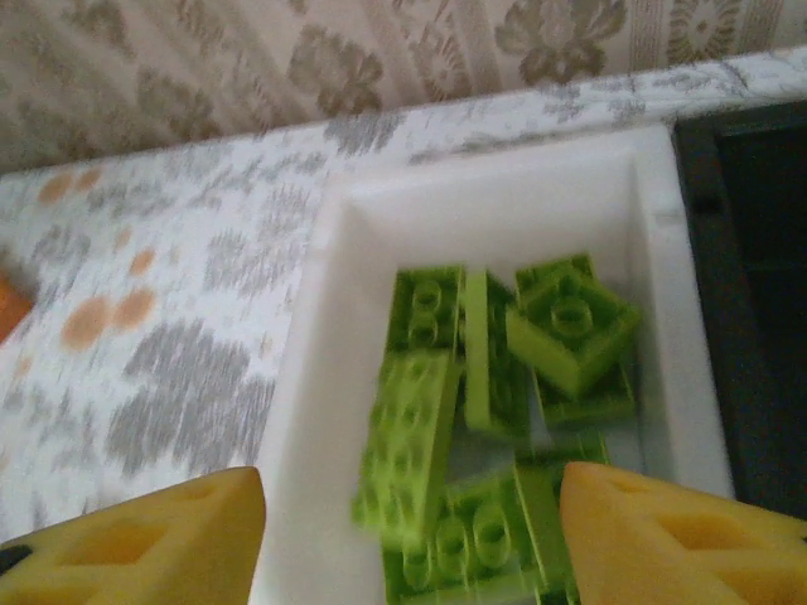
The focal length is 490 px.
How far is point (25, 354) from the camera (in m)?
0.34
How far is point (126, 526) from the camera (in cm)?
7.1
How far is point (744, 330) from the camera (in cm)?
11.6
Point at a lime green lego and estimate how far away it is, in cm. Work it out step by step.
Pixel: (405, 460)
Opposite edges: (388, 545), (426, 351)
Size in the image = √((426 − 388)² + (545 − 351)²) = 198 px
True size ≈ 6.8 cm
Depth = focal length × true size ÷ size in the image = 490 × 6.8 ÷ 198 = 16.8 cm
